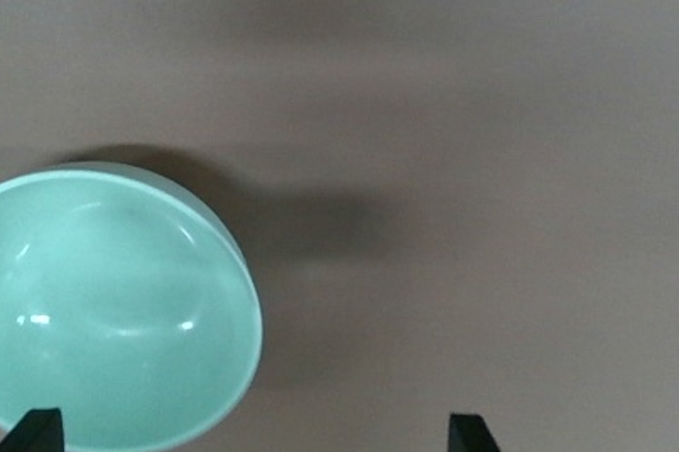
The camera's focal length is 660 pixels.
To line the gripper up with the green bowl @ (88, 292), it needs to move 0.089 m to the left.
Moving straight along its axis, the tool tip reaches the level of the green bowl after 0.144 m.
